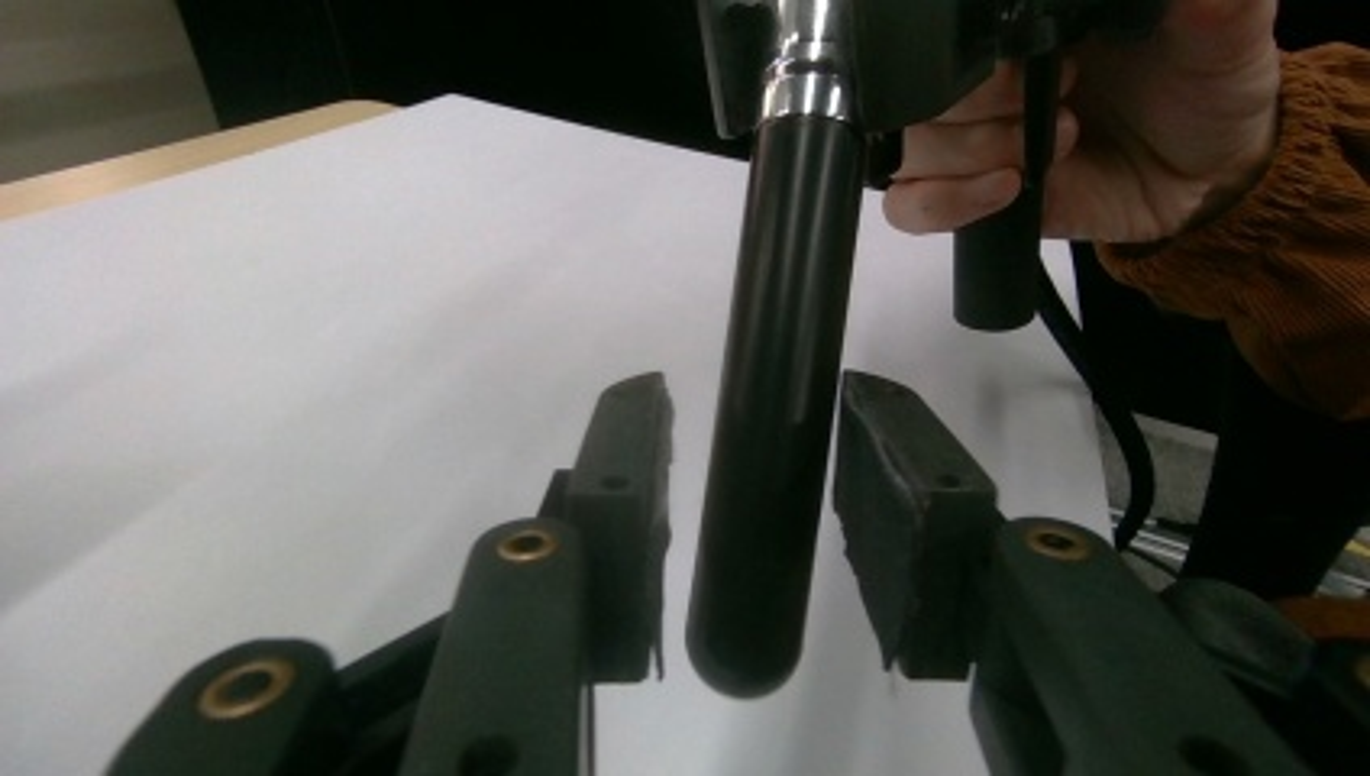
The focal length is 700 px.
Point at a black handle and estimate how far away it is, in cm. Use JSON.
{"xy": [793, 286], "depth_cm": 8.8}
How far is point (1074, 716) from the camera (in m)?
0.05
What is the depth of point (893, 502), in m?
0.08
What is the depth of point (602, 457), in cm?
8.2
